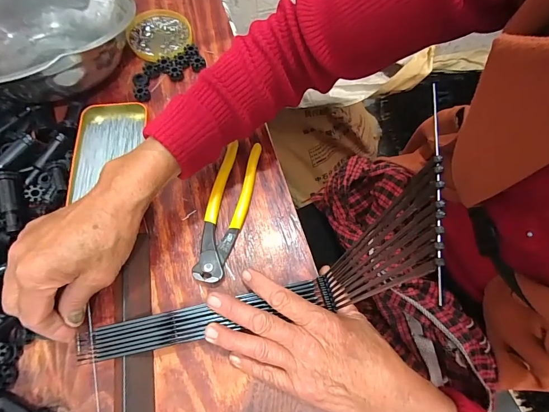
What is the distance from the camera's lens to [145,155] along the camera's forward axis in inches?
10.36

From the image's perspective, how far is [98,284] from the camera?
0.264 m

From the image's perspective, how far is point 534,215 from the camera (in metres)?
0.241

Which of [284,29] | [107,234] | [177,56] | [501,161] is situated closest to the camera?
[501,161]

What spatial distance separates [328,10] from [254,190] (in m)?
0.184

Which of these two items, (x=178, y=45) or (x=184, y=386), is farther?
(x=178, y=45)

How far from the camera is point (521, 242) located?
0.264 metres

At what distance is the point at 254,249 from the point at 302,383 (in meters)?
0.134

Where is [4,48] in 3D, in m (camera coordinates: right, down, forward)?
(-0.324, -0.188, 0.398)

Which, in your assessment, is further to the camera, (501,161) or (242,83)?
(242,83)

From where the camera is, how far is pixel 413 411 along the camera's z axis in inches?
9.54

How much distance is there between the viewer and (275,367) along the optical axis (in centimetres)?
27.6

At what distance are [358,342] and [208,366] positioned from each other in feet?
0.453

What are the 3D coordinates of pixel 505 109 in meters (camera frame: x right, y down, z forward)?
(0.142, -0.059, 0.195)

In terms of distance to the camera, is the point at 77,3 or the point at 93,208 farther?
the point at 77,3

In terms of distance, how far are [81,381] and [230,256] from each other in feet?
0.565

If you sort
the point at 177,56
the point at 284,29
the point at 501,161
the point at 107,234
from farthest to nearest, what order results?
the point at 177,56, the point at 284,29, the point at 107,234, the point at 501,161

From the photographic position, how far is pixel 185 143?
10.68 inches

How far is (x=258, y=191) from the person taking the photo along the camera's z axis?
1.187 ft

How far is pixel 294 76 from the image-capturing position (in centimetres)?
30.4

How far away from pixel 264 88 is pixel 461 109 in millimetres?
293

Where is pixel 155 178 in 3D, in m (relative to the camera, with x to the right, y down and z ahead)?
(-0.098, -0.023, 0.266)

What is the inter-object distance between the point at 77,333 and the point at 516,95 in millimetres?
372
